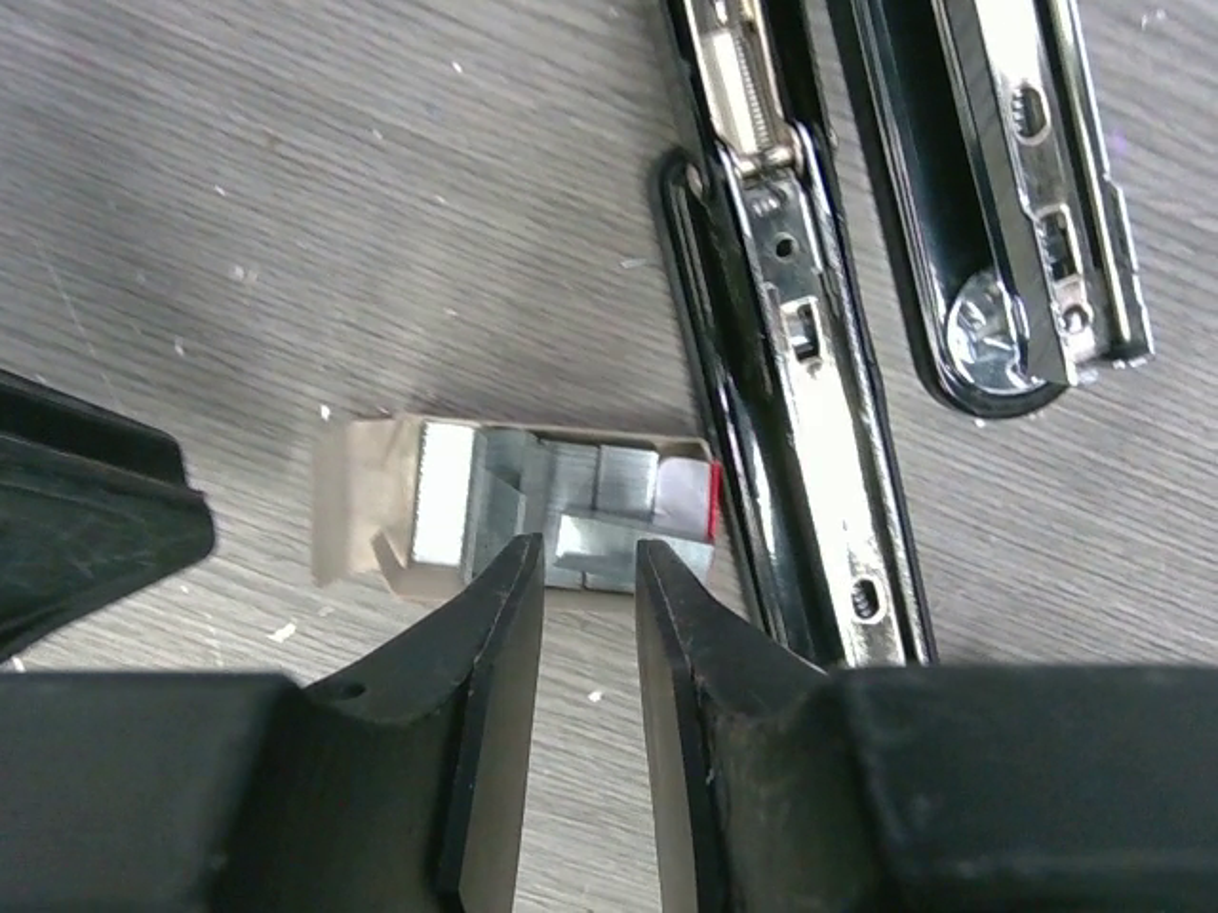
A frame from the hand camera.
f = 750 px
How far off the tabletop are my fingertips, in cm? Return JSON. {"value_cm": 2.7}
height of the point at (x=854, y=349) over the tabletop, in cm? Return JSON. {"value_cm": 2.9}
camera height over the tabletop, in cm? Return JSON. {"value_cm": 16.6}
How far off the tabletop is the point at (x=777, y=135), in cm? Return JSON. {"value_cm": 2.7}
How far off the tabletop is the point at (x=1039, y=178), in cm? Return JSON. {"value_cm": 2.9}
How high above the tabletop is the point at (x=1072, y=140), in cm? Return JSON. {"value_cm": 2.9}
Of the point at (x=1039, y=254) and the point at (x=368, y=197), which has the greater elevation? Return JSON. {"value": "point at (x=1039, y=254)"}
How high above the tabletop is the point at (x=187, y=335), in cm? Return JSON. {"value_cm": 0.0}
